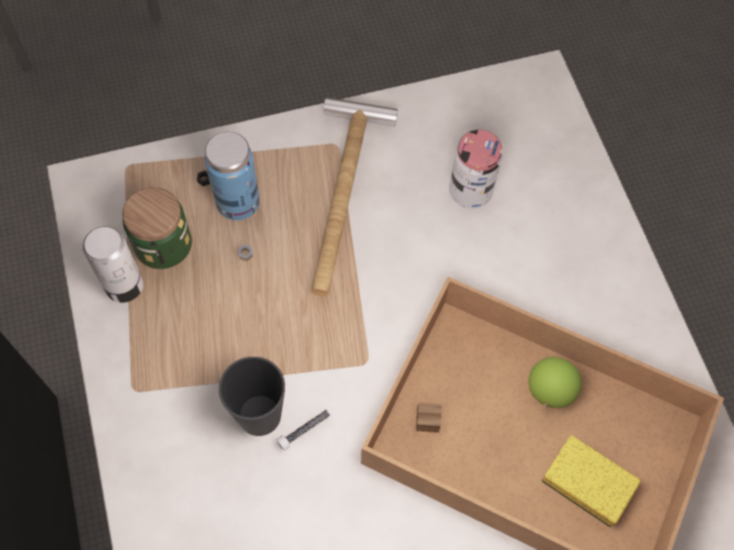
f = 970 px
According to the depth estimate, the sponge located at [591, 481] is 4 ft from the camera.
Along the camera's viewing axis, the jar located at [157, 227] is 4 ft out.
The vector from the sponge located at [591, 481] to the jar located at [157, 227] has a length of 2 ft.
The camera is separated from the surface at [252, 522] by 4 ft.
